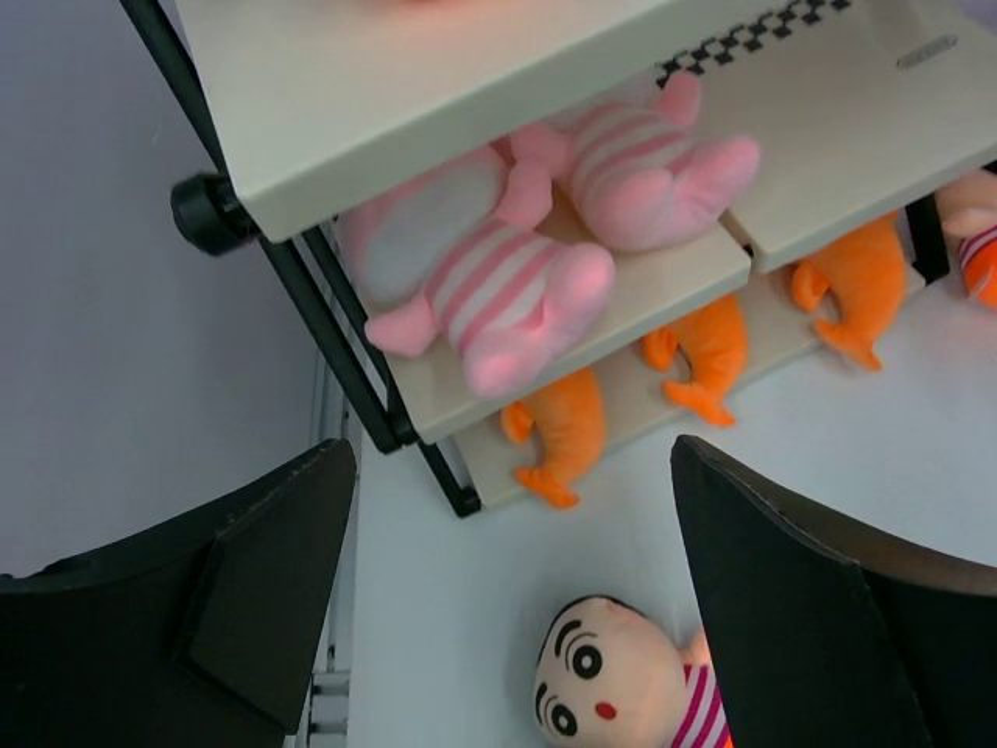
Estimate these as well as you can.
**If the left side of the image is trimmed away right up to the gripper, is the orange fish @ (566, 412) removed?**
no

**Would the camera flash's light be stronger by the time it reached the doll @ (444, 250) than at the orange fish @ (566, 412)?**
yes

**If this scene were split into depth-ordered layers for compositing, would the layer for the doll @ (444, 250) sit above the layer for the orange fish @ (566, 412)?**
yes

